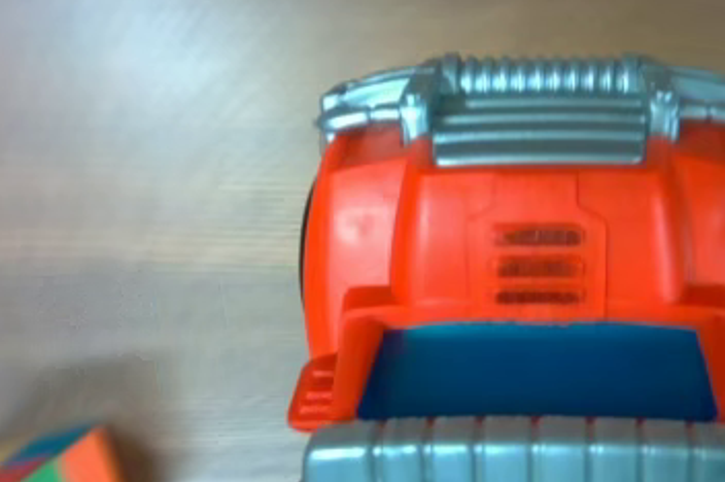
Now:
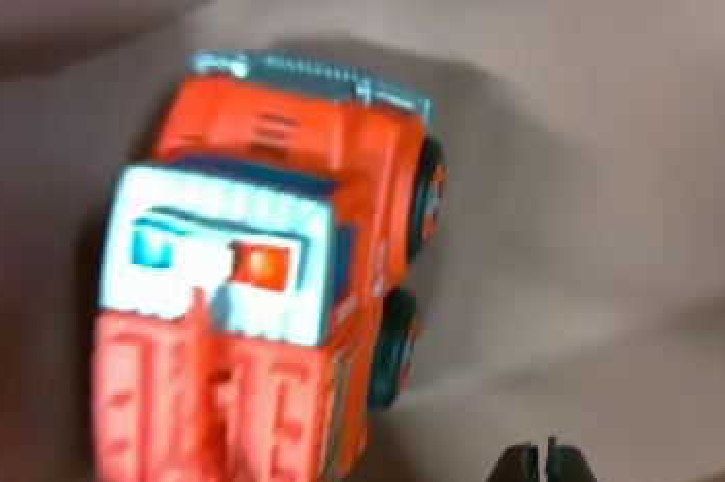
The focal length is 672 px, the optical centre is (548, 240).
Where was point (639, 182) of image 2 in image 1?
out of view
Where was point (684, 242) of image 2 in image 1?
out of view
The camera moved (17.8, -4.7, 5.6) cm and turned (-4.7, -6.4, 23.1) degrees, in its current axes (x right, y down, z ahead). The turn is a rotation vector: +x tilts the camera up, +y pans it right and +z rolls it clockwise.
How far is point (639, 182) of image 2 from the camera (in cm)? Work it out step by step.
In image 1: out of view, so can't triangulate
Estimated depth ≈ 18.9 cm
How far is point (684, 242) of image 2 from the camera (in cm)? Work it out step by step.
In image 1: out of view, so can't triangulate
Estimated depth ≈ 19.4 cm
